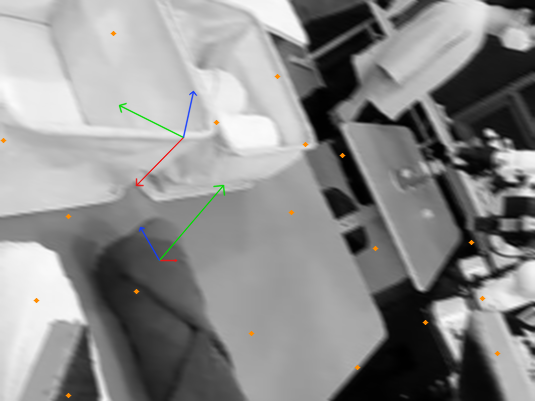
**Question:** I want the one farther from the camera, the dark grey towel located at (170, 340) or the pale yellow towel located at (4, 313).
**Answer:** dark grey towel

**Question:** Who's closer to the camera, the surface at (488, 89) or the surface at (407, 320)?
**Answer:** surface at (407, 320)

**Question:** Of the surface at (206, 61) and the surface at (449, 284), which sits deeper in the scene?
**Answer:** surface at (449, 284)

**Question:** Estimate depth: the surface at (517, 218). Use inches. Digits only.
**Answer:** 43.6

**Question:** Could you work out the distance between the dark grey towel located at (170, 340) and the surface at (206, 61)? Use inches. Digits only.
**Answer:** 20.4

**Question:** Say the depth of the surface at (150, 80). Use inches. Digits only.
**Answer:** 24.9

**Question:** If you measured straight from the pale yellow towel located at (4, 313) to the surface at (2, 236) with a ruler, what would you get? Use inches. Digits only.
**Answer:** 4.4

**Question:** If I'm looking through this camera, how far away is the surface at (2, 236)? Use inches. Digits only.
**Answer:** 19.5

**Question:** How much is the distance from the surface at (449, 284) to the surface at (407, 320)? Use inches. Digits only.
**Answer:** 10.8

